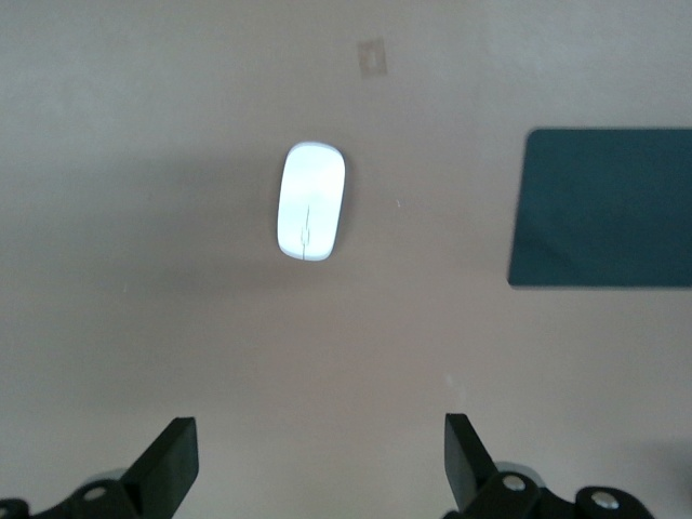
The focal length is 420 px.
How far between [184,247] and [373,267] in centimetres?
19.9

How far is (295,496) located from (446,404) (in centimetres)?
24.7

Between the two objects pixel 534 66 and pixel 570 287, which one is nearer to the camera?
pixel 534 66

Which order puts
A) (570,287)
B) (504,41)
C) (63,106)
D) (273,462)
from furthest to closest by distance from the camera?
(273,462) → (570,287) → (63,106) → (504,41)

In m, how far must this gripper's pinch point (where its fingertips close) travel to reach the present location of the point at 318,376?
0.337

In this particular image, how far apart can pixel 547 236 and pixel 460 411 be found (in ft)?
0.764

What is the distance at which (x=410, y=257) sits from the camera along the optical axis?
43.5cm

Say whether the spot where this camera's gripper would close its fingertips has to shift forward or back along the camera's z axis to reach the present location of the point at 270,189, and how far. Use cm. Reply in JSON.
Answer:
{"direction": "forward", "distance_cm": 24.8}

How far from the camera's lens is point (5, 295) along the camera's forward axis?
1.515ft

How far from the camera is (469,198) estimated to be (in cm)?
41.1

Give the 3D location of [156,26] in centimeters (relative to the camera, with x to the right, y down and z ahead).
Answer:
(-16.8, -20.6, 36.0)

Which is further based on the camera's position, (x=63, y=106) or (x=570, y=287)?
(x=570, y=287)

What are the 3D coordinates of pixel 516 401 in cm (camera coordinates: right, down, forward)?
(20.1, 16.5, 50.1)

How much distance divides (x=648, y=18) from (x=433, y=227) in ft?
0.818

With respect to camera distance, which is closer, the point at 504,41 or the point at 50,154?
the point at 504,41

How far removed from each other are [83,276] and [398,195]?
1.141 ft

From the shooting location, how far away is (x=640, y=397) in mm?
496

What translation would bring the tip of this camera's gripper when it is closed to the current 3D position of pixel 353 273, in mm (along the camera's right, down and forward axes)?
(14, -53, 279)

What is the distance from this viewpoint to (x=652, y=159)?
1.288 ft

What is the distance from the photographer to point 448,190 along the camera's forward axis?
0.409 metres

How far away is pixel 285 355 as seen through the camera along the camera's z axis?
0.483 metres

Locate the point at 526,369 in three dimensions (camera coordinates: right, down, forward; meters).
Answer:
(0.205, 0.122, 0.484)

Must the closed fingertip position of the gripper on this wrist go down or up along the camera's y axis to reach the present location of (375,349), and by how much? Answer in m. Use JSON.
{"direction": "down", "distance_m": 0.035}

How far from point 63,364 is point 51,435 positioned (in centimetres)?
11.7

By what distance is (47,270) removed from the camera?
449mm

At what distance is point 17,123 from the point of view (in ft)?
1.289

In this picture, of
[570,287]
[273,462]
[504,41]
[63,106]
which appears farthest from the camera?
[273,462]
